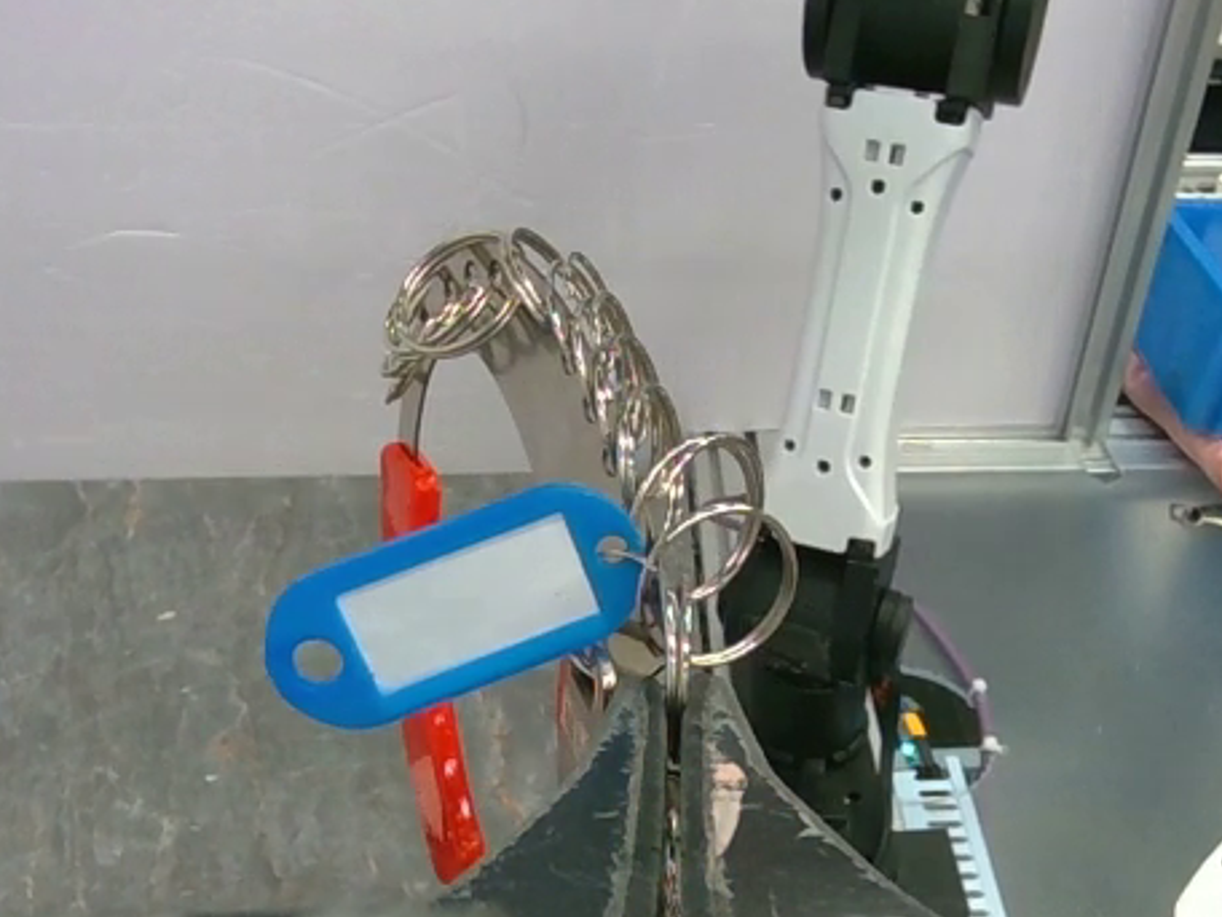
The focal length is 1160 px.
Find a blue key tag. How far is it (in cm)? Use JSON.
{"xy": [486, 593], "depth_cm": 14.3}
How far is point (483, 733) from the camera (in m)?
0.637
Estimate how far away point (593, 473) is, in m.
0.155
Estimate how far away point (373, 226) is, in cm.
75.7
